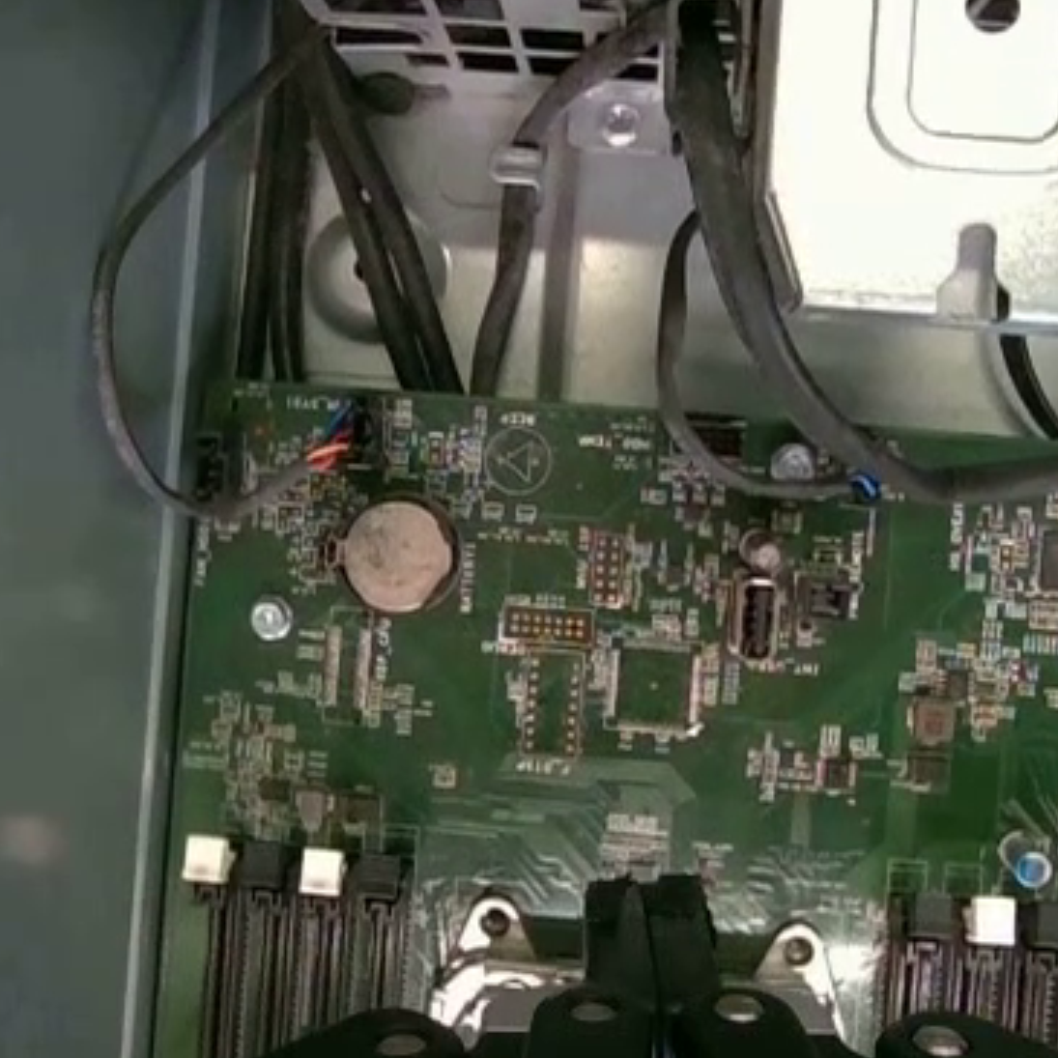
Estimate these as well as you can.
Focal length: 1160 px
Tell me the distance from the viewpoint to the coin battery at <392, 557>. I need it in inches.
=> 8.2 in
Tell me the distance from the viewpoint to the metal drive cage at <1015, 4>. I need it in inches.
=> 5.2 in
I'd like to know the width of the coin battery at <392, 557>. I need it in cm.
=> 2.2 cm
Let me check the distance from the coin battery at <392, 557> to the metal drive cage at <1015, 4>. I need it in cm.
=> 13.4 cm
